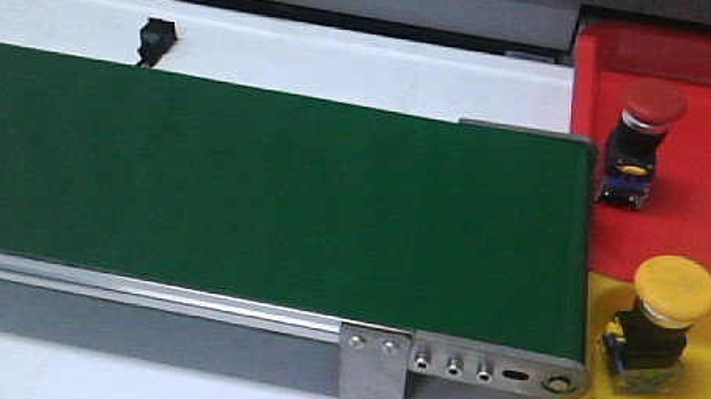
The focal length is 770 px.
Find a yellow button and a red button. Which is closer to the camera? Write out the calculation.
Yellow button: at (677, 289), depth ≈ 35.9 cm
Red button: at (652, 101), depth ≈ 44.8 cm
Compare the depths: 35.9 < 44.8
Closer to the camera: yellow button
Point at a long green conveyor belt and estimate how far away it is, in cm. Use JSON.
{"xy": [90, 170], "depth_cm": 40.0}
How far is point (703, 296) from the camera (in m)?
0.358
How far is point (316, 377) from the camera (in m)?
0.408
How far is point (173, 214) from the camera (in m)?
0.383
